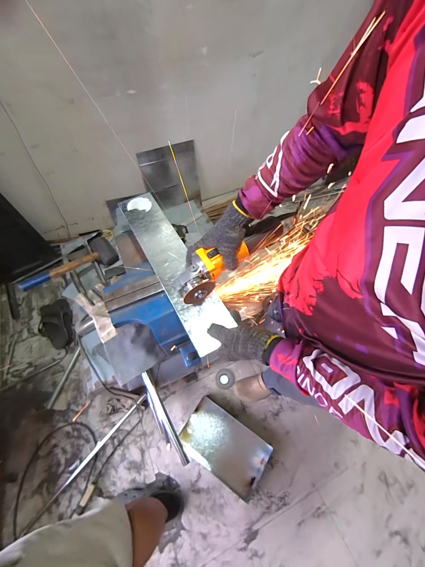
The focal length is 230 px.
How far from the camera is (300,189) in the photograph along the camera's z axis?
1.416 feet

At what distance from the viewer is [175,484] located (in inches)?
37.79

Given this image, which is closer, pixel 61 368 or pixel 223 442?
pixel 223 442

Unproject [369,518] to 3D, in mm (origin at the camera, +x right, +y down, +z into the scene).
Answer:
(619, 930, 919)

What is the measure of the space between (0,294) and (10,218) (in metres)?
0.469

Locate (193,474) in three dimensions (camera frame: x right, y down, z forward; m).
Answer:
(-0.079, 0.810, 0.986)

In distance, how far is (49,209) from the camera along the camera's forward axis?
1340 mm

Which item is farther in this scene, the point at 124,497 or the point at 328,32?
the point at 328,32

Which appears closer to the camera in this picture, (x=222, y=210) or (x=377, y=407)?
(x=377, y=407)

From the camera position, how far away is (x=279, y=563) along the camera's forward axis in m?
0.860

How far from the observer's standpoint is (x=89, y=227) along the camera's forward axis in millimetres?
1565

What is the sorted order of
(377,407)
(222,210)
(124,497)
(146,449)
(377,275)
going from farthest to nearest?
(222,210) > (146,449) > (124,497) > (377,407) > (377,275)

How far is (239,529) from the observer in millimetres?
909

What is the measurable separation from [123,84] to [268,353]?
130.3cm

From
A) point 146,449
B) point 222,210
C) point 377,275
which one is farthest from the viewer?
point 222,210

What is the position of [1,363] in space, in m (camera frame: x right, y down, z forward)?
(-1.068, 0.405, 1.177)

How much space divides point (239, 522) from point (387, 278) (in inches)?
46.63

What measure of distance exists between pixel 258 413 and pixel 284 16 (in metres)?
1.887

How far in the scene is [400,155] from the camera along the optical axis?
0.175 metres

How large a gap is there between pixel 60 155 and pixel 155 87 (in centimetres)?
57.5

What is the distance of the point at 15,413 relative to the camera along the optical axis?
3.473 feet

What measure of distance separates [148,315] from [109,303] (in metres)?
0.089

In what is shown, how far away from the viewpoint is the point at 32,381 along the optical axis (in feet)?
3.802
